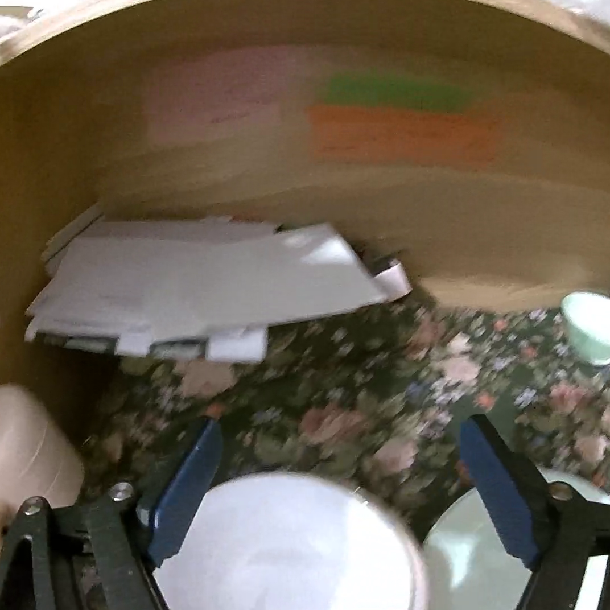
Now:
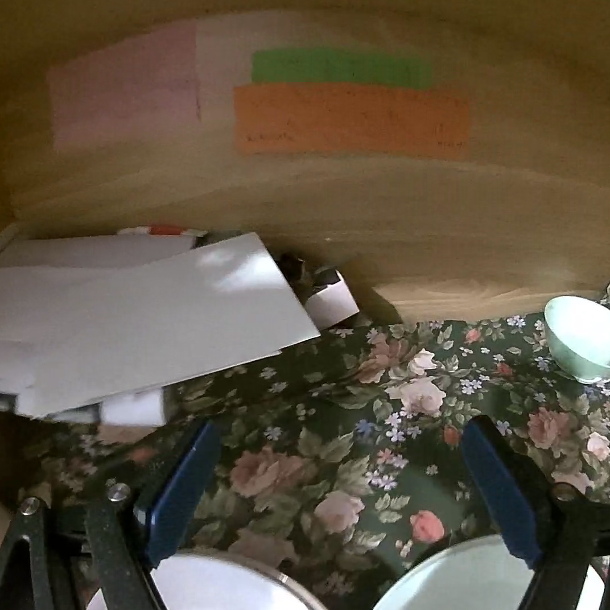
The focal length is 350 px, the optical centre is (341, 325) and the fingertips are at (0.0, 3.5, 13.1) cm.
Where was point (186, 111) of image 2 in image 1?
[267, 122]
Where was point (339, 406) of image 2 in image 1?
[391, 374]
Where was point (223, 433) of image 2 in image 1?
[288, 394]
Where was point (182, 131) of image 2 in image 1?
[263, 137]
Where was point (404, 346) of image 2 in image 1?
[444, 328]
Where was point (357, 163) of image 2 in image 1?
[408, 172]
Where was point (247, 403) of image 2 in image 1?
[314, 367]
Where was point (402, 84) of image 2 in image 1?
[445, 109]
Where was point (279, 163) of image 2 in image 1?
[345, 169]
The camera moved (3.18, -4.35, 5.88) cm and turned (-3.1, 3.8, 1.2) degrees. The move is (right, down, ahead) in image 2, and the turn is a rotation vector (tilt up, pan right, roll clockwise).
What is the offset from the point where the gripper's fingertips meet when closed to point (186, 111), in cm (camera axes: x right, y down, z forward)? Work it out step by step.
In image 1: (267, 122)
Lens distortion: too large to triangulate
Depth ≈ 22.5 cm
Right of the camera ≈ -12.6 cm
Down from the camera ≈ -17.4 cm
From the fingertips = (right, down, depth) − fingertips = (-12.6, -17.4, 22.5) − (0.0, 3.5, 13.1) = (-12.6, -20.9, 9.4) cm
Between the fingers? no
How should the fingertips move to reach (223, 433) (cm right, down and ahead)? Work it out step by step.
In image 1: (288, 394)
Lens distortion: too large to triangulate
Depth ≈ 28.4 cm
Right of the camera ≈ -10.4 cm
Down from the camera ≈ 9.4 cm
From the fingertips = (right, down, depth) − fingertips = (-10.4, 9.4, 28.4) − (0.0, 3.5, 13.1) = (-10.4, 5.9, 15.3) cm
Between the fingers? no
